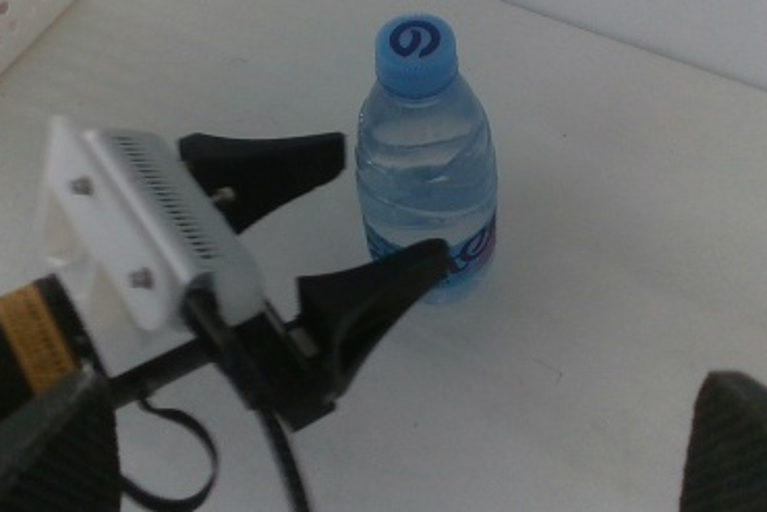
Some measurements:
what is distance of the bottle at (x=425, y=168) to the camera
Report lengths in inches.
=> About 14.9 in.
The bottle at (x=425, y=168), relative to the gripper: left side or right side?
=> Right.
